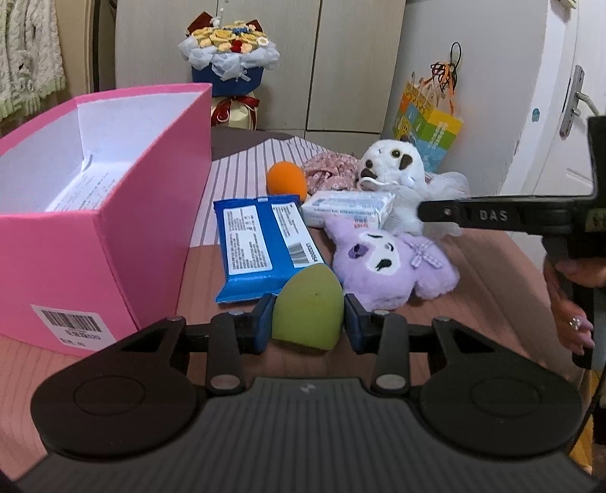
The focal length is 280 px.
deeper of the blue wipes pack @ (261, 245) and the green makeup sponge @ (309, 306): the blue wipes pack
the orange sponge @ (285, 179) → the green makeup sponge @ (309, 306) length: 17.7 centimetres
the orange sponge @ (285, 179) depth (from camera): 28.3 centimetres
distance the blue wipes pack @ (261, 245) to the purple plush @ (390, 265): 9.3 centimetres
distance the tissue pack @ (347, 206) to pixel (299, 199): 5.6 centimetres
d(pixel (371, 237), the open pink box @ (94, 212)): 17.5 centimetres
